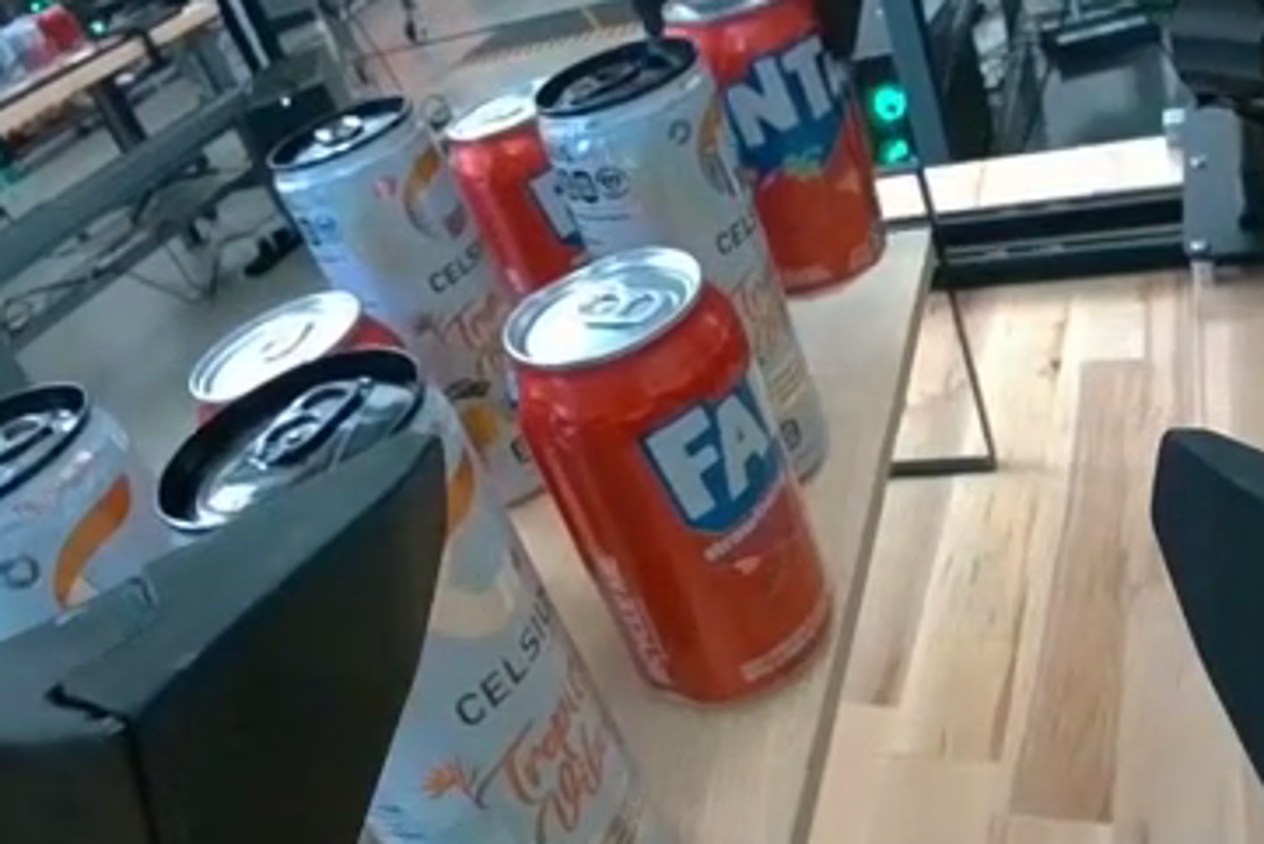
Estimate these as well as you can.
Does the red can at pixel (670, 485) span more than 8.3 centimetres in width? Yes or no? Answer: no
Judging by the image, which way, down or up, should the red can at pixel (670, 485) go to reach the pale can at pixel (519, 705)? Answer: down
